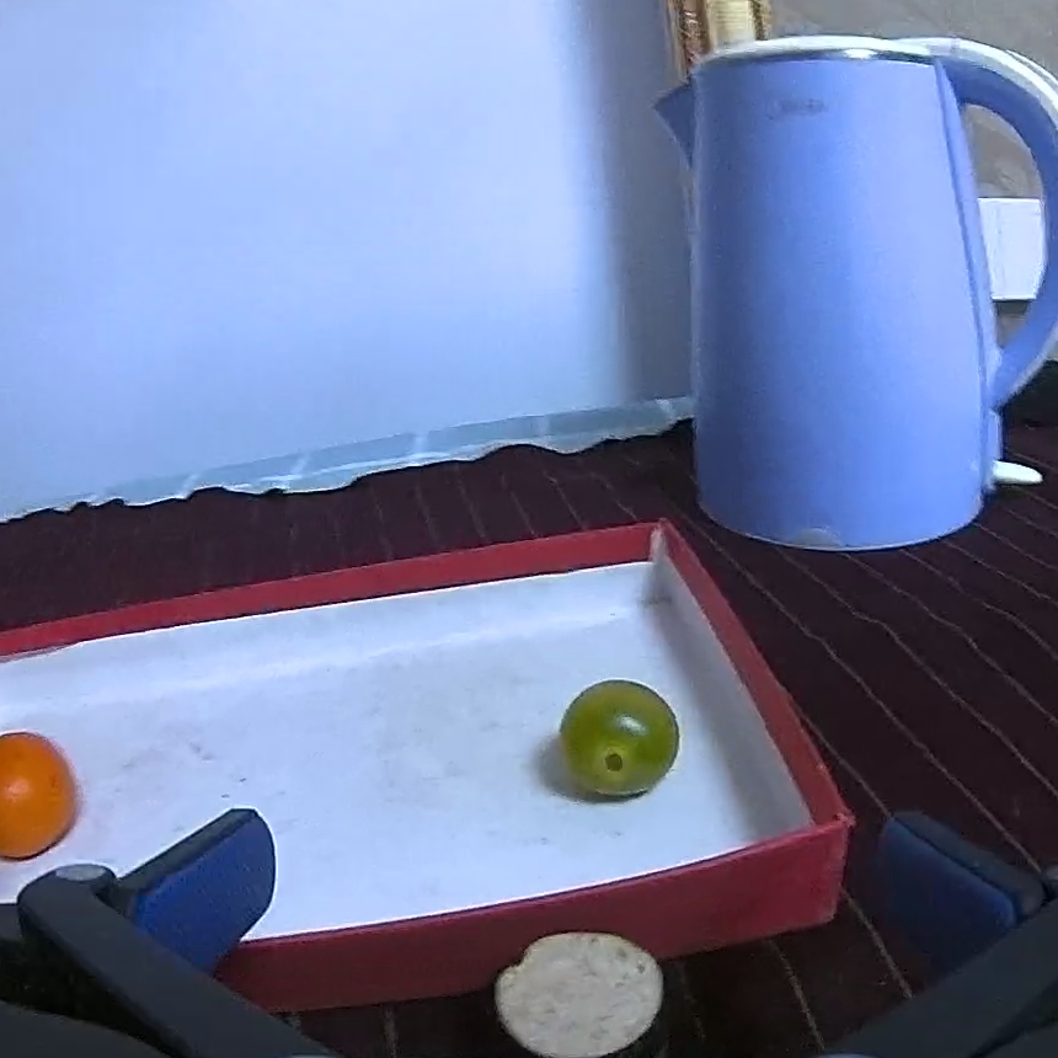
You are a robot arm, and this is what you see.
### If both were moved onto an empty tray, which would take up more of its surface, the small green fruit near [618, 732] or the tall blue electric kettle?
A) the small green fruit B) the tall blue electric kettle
B

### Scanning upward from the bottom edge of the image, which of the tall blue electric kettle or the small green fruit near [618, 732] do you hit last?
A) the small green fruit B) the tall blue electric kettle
B

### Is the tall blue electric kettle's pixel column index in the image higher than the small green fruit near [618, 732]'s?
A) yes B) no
A

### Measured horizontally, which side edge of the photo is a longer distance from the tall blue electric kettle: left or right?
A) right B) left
B

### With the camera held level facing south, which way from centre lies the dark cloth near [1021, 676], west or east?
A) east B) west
B

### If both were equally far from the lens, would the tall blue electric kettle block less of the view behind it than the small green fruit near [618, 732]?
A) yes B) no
B

